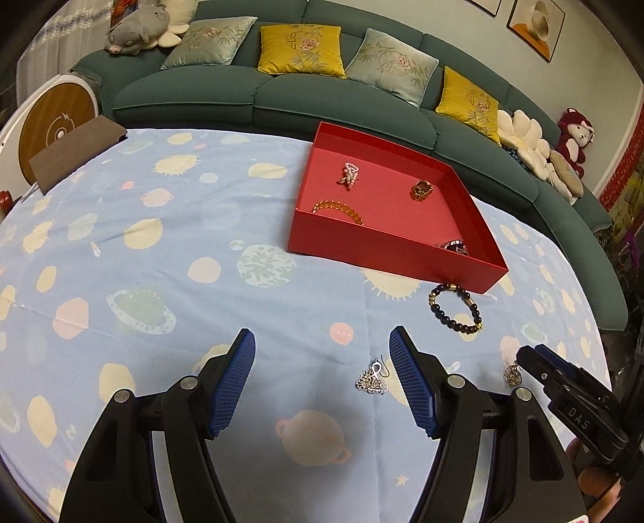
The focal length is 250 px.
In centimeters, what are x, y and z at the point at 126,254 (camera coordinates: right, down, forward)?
(-18.6, -1.5, 18.2)

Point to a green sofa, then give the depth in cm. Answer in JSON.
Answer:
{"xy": [282, 96], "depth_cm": 71.8}

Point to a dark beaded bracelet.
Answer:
(443, 316)

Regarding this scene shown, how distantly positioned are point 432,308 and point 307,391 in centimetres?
14.5

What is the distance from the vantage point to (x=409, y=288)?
0.774 ft

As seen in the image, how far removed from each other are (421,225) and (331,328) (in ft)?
0.664

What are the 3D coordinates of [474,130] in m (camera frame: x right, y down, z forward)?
(0.776, -0.721, 0.962)

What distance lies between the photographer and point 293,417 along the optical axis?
0.145m

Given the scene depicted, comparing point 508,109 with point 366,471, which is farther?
point 508,109

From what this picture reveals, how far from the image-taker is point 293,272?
0.217 metres

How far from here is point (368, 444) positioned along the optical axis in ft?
0.464

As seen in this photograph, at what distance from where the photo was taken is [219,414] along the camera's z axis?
0.068 m

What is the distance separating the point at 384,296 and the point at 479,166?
3.204ft

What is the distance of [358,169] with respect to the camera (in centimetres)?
35.9

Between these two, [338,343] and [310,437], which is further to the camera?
[338,343]

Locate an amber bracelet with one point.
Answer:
[339, 207]

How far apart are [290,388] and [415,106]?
1316mm

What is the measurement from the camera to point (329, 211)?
0.278 meters

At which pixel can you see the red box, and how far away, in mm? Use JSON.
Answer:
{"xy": [382, 253], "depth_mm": 221}

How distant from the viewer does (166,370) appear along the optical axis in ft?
0.456
